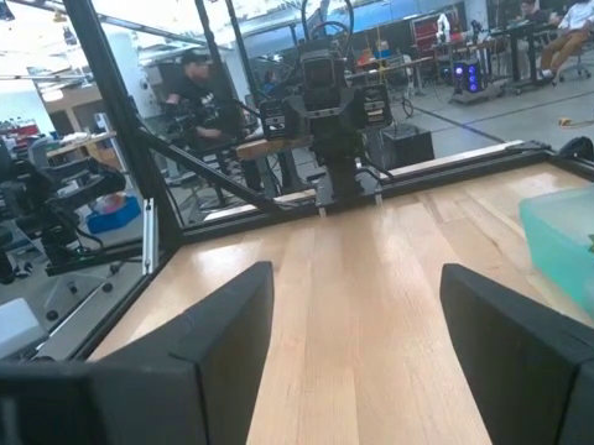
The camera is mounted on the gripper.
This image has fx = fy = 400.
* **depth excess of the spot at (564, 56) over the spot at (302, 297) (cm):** 389.2
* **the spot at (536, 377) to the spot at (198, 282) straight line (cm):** 60.9
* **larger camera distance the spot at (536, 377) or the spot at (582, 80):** spot at (582, 80)
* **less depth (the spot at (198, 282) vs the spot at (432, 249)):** spot at (432, 249)
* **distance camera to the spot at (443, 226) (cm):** 57.4
